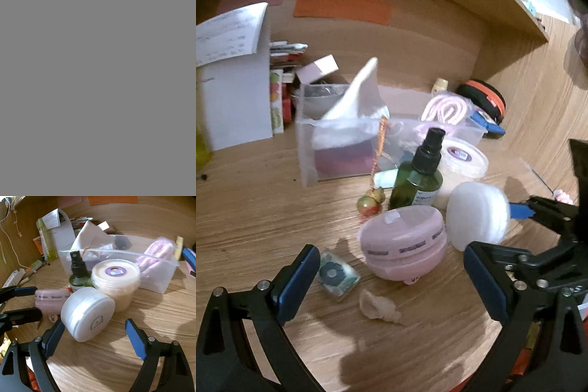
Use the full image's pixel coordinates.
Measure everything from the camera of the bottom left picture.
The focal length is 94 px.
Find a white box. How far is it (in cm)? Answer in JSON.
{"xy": [87, 313], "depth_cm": 8.3}
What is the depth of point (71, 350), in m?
0.115
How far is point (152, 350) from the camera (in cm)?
5.5
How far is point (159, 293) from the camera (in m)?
0.158
